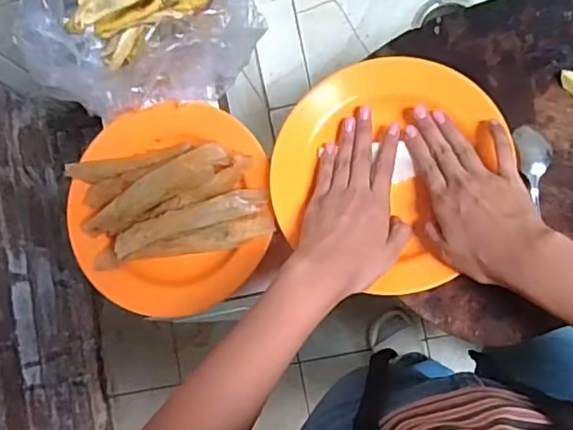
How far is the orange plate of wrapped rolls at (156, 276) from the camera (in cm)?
57.4
